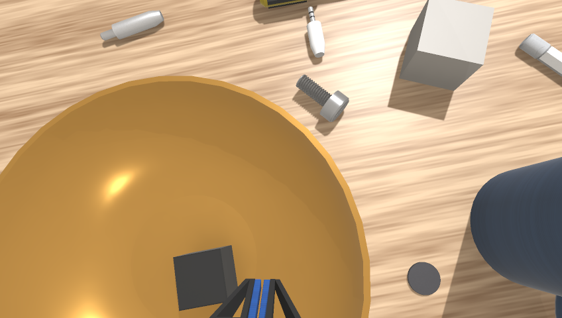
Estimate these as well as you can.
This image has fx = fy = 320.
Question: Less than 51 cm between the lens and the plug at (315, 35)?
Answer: yes

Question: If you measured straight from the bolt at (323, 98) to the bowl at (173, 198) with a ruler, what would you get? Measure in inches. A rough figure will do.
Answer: roughly 5 in

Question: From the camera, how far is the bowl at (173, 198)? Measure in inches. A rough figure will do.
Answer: Roughly 8 in from the viewpoint.

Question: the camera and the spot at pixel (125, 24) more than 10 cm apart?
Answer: yes

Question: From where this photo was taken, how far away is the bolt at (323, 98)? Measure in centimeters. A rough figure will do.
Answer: Estimated at 20 cm.

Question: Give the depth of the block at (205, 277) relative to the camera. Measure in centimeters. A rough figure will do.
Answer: The camera is 17 cm from the block at (205, 277).

